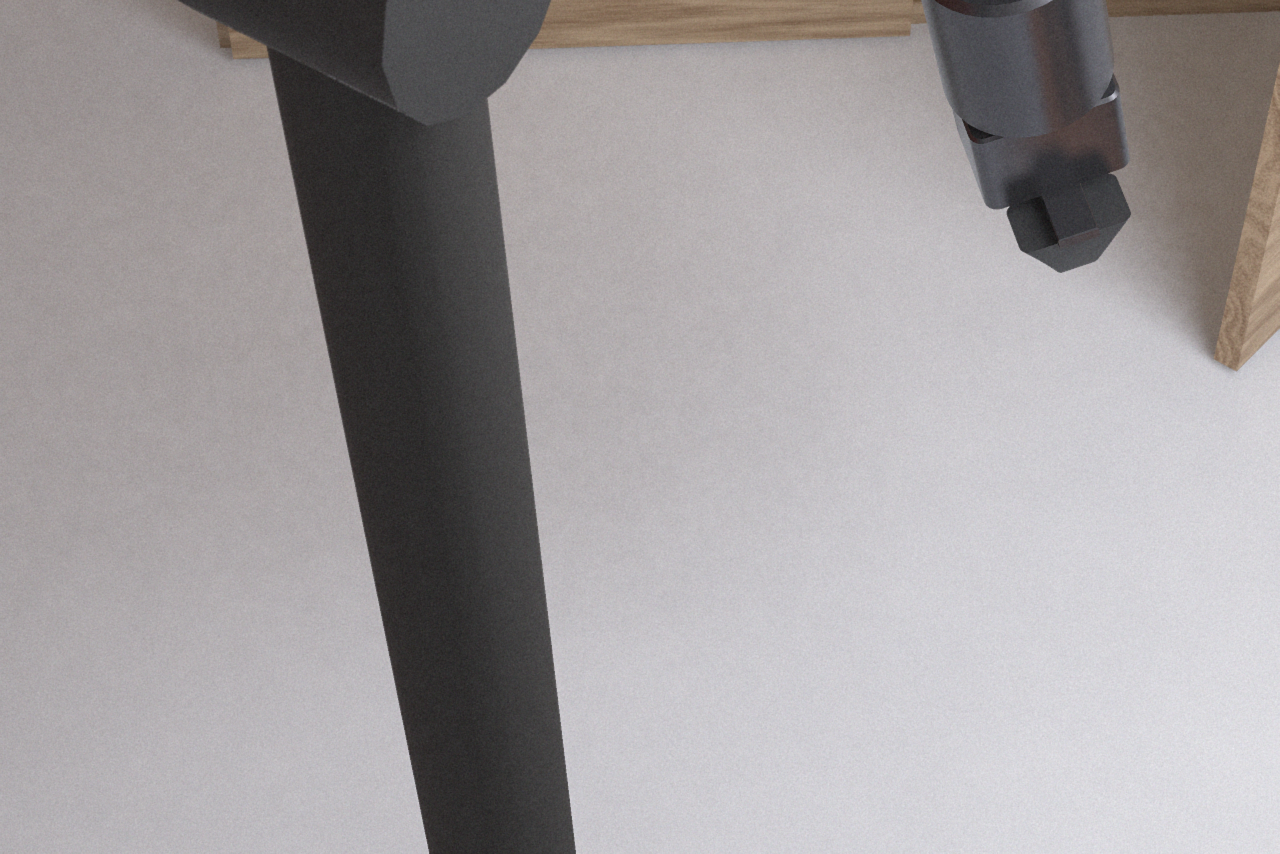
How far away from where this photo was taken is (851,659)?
3.926 ft

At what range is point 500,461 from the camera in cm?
66.6

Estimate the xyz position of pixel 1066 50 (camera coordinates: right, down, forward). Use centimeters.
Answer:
(15.0, -13.2, 89.4)

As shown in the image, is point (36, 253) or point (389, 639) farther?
point (36, 253)

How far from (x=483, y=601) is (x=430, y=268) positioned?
13.2 centimetres

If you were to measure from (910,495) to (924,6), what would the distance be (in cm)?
41.1

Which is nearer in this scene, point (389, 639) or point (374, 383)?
point (374, 383)

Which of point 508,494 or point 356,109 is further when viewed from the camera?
point 508,494

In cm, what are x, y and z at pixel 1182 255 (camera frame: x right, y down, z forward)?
(29.5, -9.3, 138.4)

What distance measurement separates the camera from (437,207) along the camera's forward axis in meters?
0.588

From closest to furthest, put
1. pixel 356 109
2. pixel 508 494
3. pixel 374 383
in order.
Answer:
pixel 356 109 → pixel 374 383 → pixel 508 494

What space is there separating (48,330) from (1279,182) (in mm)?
639

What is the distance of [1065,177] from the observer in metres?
0.967

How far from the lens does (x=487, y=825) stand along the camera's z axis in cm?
78.7

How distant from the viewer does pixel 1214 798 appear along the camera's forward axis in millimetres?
1141

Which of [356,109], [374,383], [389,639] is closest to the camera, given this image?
[356,109]

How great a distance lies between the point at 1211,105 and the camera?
4.823 feet

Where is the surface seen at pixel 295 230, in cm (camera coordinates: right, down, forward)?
(-19.0, -10.8, 140.4)

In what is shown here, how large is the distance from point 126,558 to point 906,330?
16.59 inches

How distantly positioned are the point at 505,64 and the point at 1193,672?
0.718m

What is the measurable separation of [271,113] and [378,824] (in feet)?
1.646

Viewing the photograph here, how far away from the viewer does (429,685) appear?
733 mm

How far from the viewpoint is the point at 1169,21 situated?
152.4 cm
